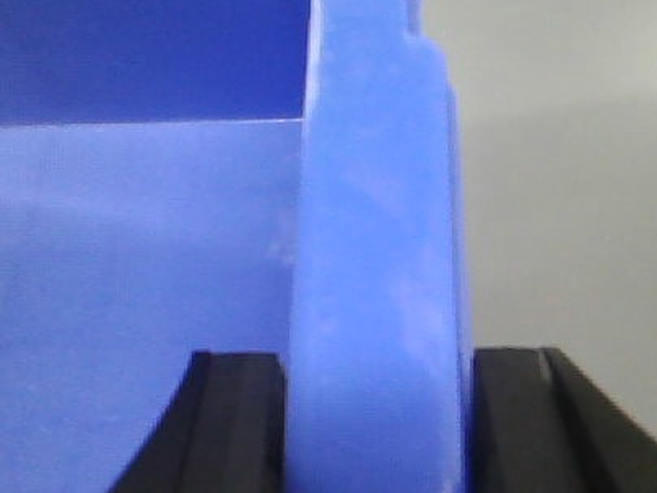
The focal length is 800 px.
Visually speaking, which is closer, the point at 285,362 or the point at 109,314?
the point at 285,362

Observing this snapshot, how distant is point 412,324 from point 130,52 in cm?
21.8

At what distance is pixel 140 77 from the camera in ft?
0.990

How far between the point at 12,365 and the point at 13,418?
19 millimetres

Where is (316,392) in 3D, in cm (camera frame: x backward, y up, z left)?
(-10.1, -1.8, 0.1)

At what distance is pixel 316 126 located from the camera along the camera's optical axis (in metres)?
0.118

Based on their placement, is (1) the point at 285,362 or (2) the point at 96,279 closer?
(1) the point at 285,362

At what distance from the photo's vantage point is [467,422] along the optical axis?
0.330ft

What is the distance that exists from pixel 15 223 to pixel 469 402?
0.259 m

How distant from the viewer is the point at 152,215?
311mm

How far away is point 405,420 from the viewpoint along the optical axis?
9.7cm

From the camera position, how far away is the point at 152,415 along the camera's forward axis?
0.278 metres

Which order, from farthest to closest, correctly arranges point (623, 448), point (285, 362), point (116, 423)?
1. point (116, 423)
2. point (285, 362)
3. point (623, 448)

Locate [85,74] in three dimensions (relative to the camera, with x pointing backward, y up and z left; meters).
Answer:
(-0.302, 0.065, 0.091)

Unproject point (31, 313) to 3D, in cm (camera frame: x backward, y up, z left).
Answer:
(-30.3, -2.4, 10.8)

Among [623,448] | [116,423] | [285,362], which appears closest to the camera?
[623,448]

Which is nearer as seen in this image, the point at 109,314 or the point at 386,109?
the point at 386,109

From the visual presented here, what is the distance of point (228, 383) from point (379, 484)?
0.074 ft

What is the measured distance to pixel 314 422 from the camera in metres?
0.099

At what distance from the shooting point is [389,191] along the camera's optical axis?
113 mm

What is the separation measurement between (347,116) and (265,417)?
1.79 inches

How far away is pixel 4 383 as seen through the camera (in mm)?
293

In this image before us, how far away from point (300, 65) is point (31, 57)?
3.82 inches
